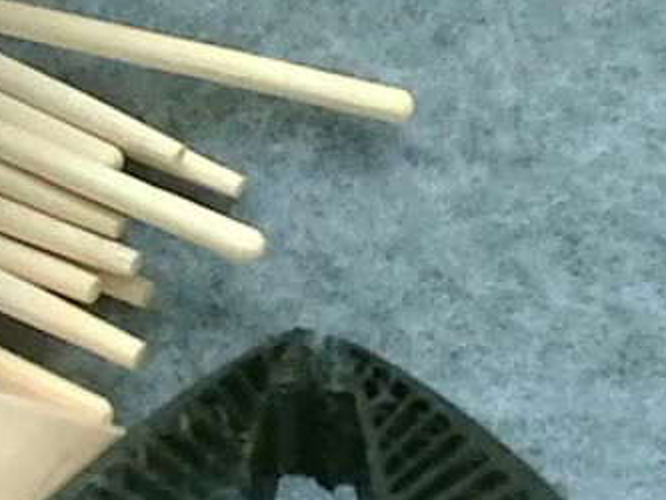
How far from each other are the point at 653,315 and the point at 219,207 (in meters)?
0.073

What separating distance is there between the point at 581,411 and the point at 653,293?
22 millimetres

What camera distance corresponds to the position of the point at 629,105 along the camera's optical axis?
0.148m

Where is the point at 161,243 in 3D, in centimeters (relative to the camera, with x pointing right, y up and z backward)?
(-2.8, 0.1, -15.1)

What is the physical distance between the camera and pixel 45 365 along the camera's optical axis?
14.9cm

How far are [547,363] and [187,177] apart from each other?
0.214ft

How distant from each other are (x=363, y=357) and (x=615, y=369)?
0.045 metres

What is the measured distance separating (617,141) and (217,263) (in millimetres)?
69

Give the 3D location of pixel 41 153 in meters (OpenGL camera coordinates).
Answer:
(-0.047, 0.016, -0.146)

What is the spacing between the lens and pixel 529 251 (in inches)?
5.72

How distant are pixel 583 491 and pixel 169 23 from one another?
0.338 ft

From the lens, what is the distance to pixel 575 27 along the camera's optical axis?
5.93 inches

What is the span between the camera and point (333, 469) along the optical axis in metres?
0.121

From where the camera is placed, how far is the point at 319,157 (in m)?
0.151

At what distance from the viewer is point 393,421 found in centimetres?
10.9

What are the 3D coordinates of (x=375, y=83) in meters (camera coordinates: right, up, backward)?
(0.007, 0.029, -0.152)

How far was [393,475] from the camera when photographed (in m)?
0.100

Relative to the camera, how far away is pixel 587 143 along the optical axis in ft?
0.483
